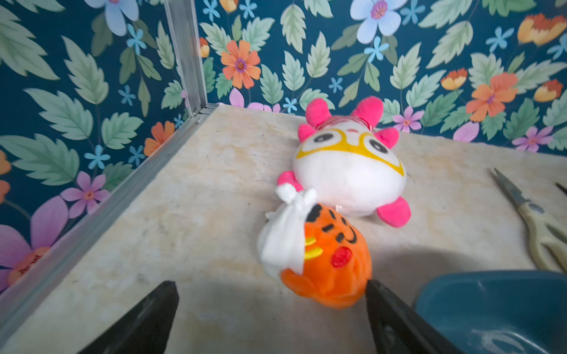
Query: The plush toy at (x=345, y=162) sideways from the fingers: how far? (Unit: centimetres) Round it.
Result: right 7 cm
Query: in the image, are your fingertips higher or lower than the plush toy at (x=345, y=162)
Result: lower
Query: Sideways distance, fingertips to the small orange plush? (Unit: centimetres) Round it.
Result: right 4 cm
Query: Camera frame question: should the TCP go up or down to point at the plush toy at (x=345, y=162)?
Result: up
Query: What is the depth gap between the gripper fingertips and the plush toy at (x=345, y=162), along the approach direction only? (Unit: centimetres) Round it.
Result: 12 cm
